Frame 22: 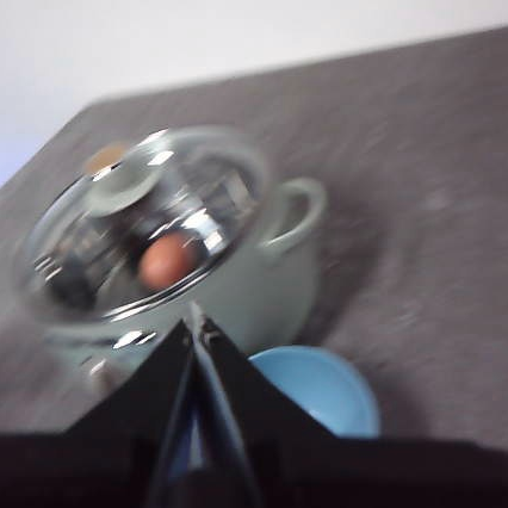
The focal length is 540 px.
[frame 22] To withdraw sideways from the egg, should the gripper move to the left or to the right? right
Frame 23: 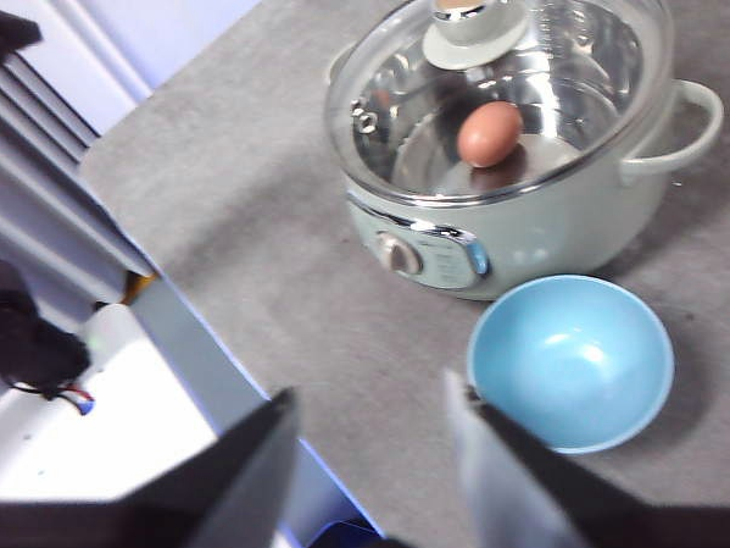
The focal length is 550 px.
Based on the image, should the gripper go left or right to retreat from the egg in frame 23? left
